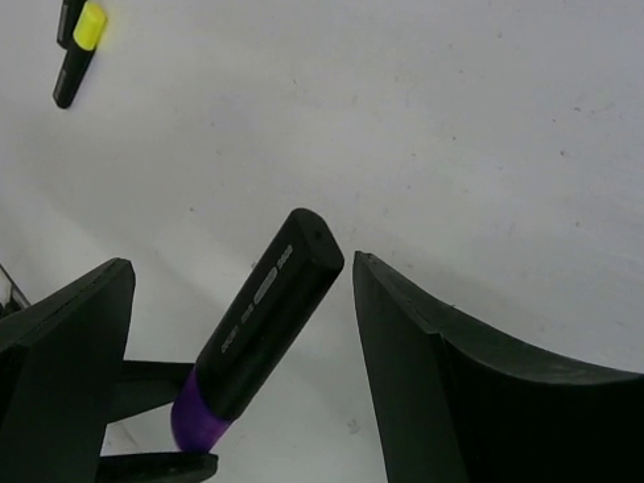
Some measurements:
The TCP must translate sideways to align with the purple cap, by 0.6 inches to the left.
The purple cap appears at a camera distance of 6.9 inches.
